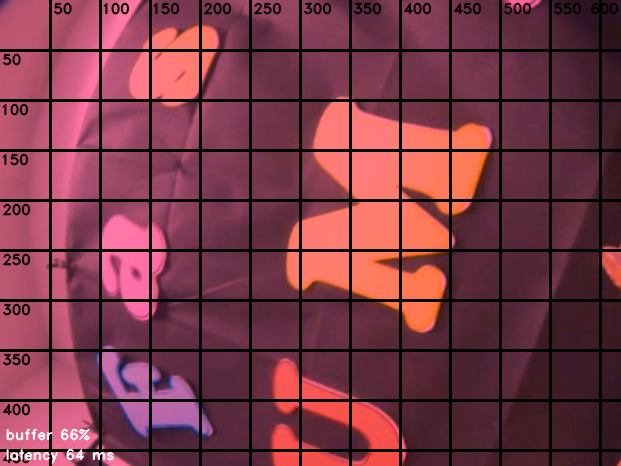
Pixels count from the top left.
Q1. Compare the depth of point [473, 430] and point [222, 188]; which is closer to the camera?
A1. point [473, 430]

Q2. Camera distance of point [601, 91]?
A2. about 48.5 centimetres

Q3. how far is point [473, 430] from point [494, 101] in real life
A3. about 60.7 centimetres

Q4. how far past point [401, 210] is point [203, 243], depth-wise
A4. about 21.3 centimetres

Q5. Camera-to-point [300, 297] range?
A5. about 78.6 centimetres

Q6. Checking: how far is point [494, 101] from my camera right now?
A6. about 57.4 centimetres

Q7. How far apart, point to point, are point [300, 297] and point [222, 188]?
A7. about 29.2 centimetres

